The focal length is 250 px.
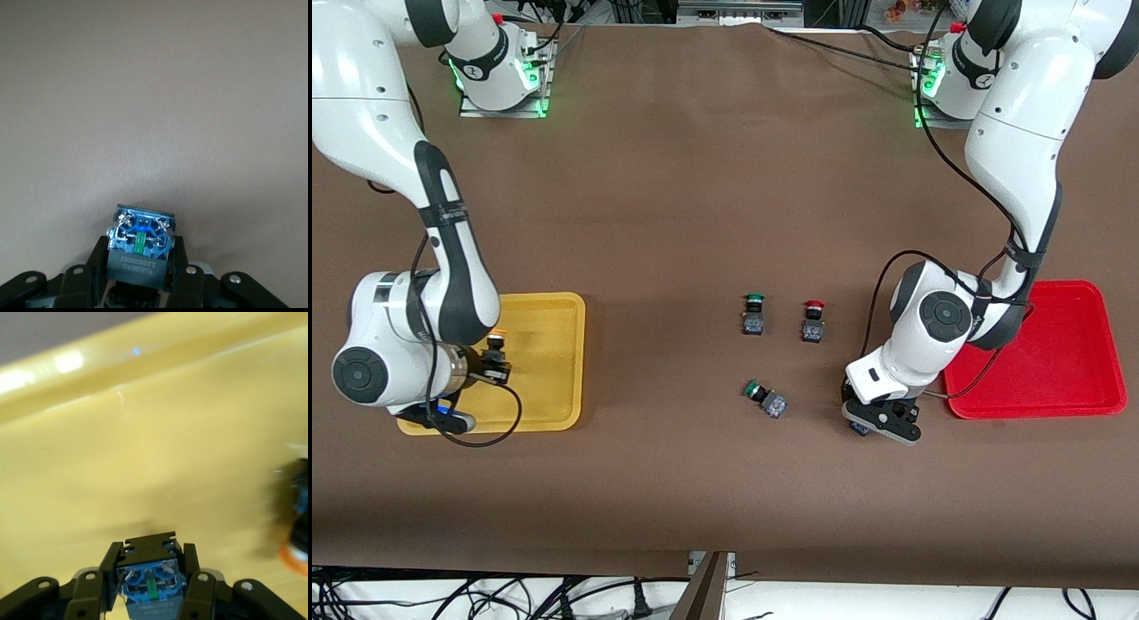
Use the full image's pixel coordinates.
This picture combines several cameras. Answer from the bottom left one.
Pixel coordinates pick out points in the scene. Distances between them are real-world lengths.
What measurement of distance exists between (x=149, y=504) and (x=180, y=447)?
4.8 centimetres

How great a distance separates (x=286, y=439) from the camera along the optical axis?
6.25 inches

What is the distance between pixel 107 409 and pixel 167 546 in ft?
0.294

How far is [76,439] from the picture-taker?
0.162 metres

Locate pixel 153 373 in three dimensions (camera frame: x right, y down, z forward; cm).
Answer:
(0.0, -5.4, 14.6)

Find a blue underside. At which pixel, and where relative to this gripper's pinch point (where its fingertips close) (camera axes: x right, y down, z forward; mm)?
(148, 584), offset (-3, 4, -30)

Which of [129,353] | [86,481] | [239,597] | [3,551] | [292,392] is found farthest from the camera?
[3,551]

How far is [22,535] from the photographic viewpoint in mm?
190

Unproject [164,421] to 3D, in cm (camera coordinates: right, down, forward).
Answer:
(0.7, -2.8, 15.6)

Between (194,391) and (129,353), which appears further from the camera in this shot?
(194,391)

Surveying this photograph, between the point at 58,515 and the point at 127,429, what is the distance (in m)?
0.082

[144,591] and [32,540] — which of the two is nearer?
[144,591]

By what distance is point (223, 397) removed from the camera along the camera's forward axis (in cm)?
15.0

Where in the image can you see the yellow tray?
(156,440)

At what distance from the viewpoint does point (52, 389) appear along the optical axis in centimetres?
14.2

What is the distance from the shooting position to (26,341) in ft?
0.463

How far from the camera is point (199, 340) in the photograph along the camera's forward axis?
0.424 feet

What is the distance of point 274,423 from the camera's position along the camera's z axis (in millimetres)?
155

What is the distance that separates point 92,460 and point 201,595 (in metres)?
0.106
